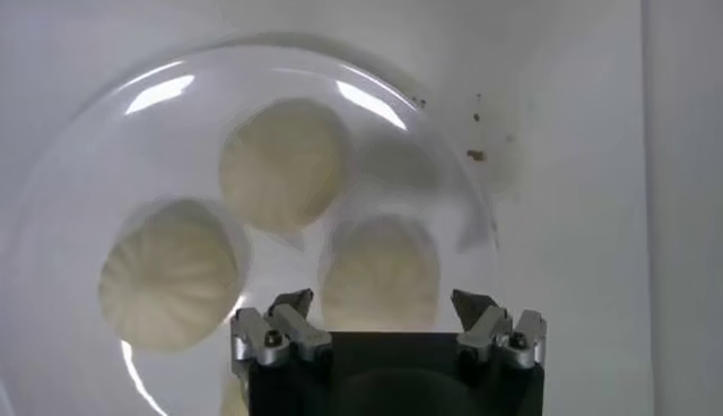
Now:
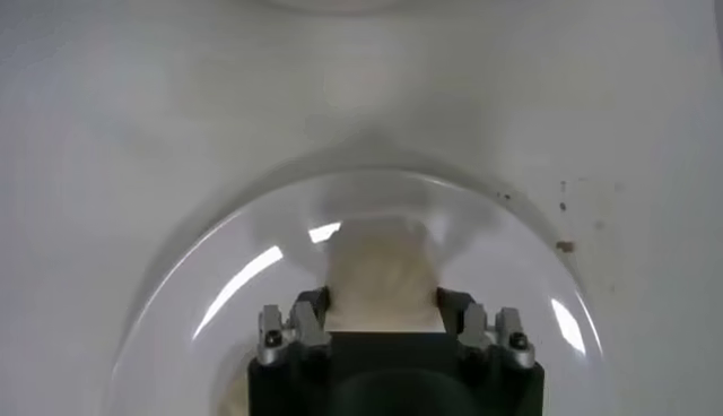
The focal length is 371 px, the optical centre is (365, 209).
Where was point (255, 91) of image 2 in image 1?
out of view
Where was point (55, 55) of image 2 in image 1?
out of view
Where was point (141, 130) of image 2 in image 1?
out of view
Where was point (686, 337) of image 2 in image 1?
[581, 251]
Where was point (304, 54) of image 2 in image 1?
out of view
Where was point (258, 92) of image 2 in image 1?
out of view
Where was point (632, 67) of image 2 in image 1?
out of view
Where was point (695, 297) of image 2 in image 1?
[593, 216]
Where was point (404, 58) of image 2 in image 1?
out of view
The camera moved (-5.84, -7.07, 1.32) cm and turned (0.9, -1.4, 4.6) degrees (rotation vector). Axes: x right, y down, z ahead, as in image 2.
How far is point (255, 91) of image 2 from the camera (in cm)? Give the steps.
In image 1: out of view, so can't triangulate
Depth by eye ≈ 25.0 cm
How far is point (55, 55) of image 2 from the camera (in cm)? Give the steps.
In image 1: out of view, so can't triangulate
Depth by eye ≈ 24.0 cm
